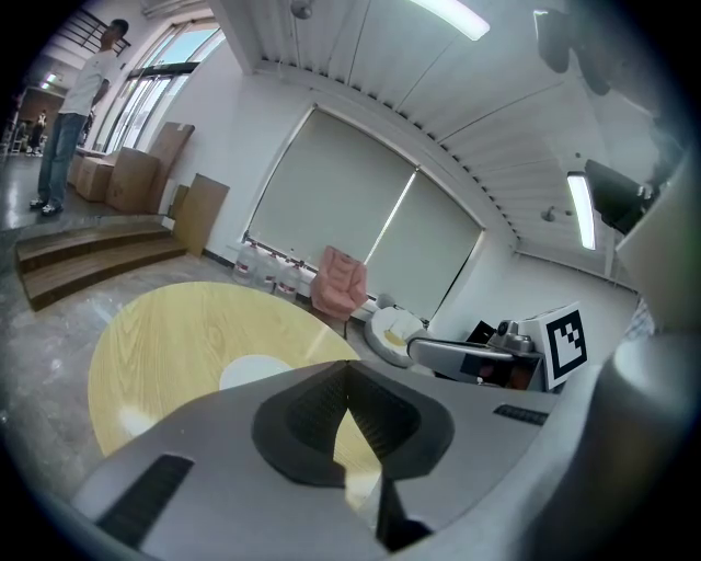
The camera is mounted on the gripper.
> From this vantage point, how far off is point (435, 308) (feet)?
9 ft
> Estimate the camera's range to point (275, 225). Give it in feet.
7 ft
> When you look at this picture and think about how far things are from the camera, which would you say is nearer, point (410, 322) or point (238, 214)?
point (238, 214)
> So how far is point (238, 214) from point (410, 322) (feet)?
9 ft
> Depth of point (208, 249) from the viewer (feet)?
6 ft
